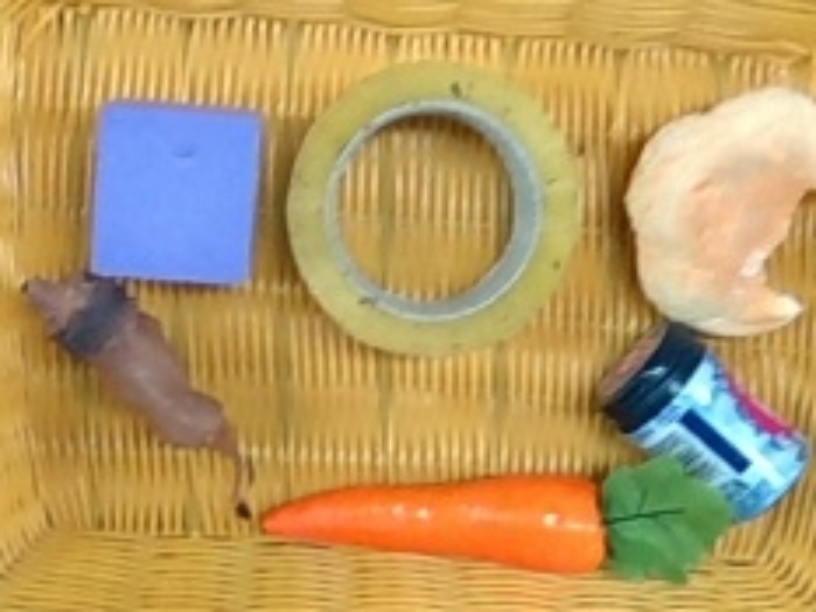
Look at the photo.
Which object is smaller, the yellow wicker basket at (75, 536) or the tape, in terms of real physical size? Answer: the tape
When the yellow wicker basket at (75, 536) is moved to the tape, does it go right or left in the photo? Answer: right
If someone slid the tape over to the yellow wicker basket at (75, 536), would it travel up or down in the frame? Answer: down
